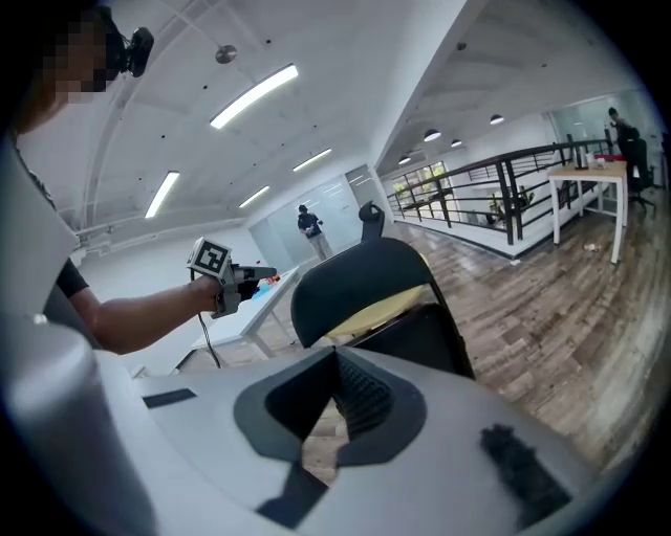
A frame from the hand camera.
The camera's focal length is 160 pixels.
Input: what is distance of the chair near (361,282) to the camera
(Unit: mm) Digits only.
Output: 461
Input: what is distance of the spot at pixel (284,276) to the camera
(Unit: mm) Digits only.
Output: 1294
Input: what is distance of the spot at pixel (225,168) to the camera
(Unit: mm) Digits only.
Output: 3299
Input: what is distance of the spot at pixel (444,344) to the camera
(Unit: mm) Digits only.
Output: 426
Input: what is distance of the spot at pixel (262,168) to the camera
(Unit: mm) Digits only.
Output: 4460
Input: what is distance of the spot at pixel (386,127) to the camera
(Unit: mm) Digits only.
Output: 2572
